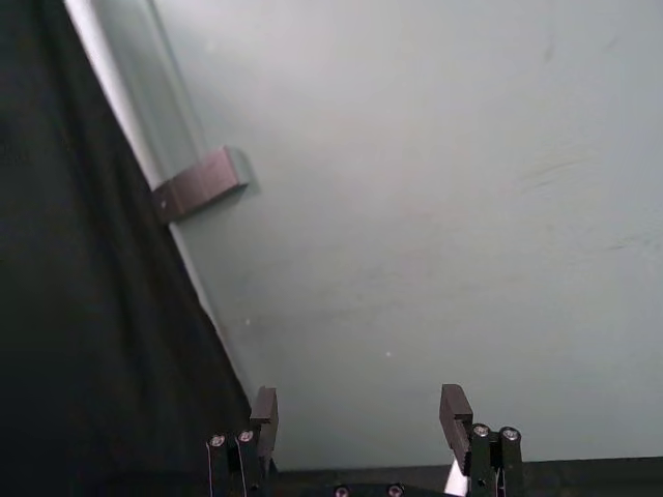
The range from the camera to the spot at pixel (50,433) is 80.6 cm.
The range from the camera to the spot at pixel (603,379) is 67.8 cm.
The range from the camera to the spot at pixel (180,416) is 96.3 cm.
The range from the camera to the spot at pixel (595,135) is 61.4 cm.
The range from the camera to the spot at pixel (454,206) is 72.3 cm.
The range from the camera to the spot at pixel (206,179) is 89.7 cm.
